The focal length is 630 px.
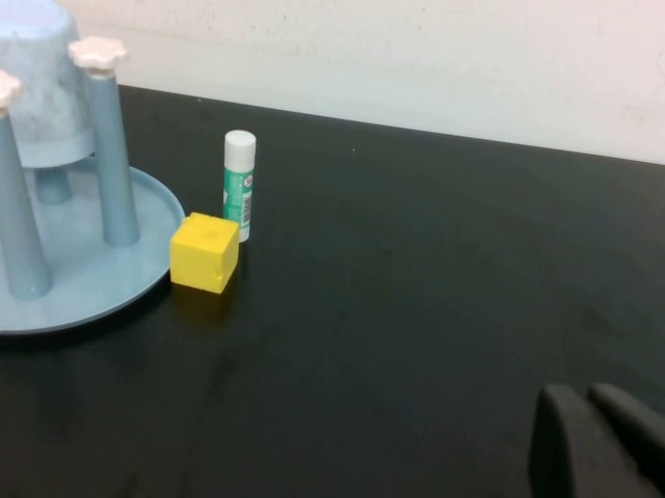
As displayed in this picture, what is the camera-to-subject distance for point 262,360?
0.375m

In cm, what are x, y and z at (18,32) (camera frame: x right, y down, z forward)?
(-16.9, -12.4, 35.0)

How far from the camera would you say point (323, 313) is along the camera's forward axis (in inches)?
16.28

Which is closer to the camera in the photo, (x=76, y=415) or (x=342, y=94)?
(x=76, y=415)

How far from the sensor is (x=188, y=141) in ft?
1.805

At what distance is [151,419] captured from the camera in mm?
333

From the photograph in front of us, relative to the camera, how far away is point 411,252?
0.478 meters

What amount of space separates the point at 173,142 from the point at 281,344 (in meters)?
0.244

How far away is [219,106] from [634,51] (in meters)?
0.405

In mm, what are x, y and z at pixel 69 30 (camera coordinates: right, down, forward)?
(-146, -130, 363)

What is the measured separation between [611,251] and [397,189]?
7.19 inches

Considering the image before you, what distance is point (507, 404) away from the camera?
1.248ft

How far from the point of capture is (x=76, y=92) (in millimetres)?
376

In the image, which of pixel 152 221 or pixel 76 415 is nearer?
pixel 76 415

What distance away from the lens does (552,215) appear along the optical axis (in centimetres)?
54.9

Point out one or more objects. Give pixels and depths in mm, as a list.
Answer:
- cup (42, 93): 366 mm

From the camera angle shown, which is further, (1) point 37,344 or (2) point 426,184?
(2) point 426,184
